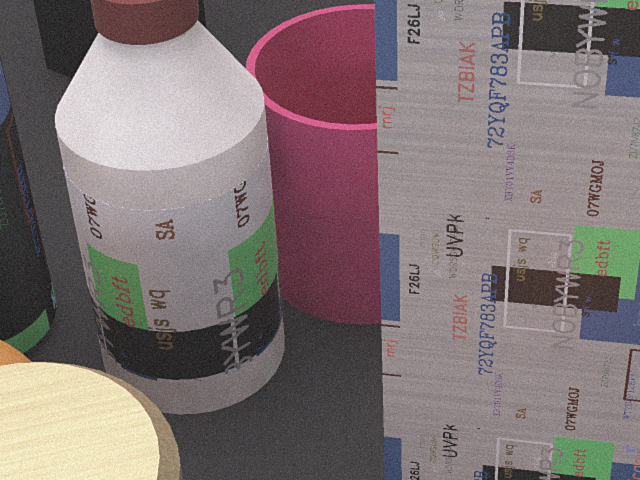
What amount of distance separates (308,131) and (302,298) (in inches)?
2.95

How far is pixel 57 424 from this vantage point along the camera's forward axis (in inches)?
12.15

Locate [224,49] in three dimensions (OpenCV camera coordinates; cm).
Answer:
(-2.8, -5.7, 41.3)

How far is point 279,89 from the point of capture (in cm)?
49.5

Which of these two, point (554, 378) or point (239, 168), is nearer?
point (554, 378)

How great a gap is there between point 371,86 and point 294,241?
73mm

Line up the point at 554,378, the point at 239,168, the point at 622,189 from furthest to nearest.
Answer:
the point at 239,168
the point at 554,378
the point at 622,189

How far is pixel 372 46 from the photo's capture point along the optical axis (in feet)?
1.642

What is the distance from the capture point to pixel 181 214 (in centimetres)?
40.6

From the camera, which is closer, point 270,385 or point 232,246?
point 232,246

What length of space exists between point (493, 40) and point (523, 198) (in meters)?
0.039

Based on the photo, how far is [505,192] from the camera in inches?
11.62

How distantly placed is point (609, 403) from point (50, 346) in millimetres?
227

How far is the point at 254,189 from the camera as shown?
16.51 inches

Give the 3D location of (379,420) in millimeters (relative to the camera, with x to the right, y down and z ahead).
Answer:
(19, 59, 453)

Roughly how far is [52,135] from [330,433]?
20.8 centimetres

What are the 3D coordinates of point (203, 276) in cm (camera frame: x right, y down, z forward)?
(-3.5, 1.1, 42.3)

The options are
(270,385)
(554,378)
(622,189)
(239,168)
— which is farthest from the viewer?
(270,385)

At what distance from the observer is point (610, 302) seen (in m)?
0.309

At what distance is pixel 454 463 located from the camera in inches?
13.92

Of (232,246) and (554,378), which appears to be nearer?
(554,378)

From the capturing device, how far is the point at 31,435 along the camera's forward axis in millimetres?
306
